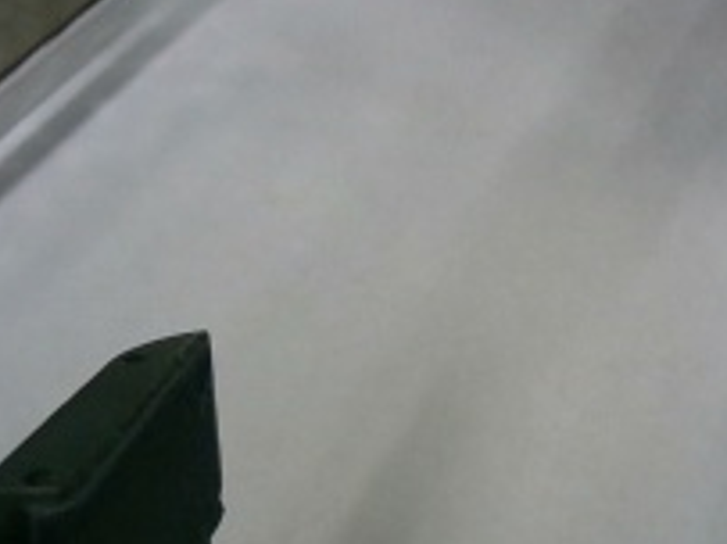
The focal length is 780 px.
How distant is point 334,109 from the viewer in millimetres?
213

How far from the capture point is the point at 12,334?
0.177 m

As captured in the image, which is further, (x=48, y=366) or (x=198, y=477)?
(x=48, y=366)

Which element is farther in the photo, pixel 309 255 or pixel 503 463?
pixel 309 255

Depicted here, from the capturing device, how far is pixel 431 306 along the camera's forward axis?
0.187 metres

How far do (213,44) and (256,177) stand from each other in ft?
0.147

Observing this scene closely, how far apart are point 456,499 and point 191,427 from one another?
0.092 m

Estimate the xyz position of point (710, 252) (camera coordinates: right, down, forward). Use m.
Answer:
(0.093, -0.005, 0.200)

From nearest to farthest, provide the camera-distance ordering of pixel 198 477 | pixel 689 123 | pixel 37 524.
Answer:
pixel 37 524, pixel 198 477, pixel 689 123

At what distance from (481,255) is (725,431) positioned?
7.2 centimetres

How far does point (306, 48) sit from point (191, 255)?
7.2 centimetres

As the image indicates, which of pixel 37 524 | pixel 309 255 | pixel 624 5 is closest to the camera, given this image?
pixel 37 524

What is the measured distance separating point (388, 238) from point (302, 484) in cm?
6.5

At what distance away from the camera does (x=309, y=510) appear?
0.162 m

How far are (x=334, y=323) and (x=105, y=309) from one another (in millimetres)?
52

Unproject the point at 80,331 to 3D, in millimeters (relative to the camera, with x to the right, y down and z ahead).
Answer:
(-62, 13, 179)

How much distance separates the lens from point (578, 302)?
7.49 inches

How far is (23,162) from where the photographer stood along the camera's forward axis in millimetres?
198

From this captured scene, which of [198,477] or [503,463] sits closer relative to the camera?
[198,477]

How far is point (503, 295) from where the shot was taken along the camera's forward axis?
0.623ft

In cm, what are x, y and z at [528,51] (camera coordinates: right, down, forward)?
(4.9, -6.4, 22.9)

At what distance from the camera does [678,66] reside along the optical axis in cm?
23.1

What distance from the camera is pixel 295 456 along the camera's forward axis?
0.168m
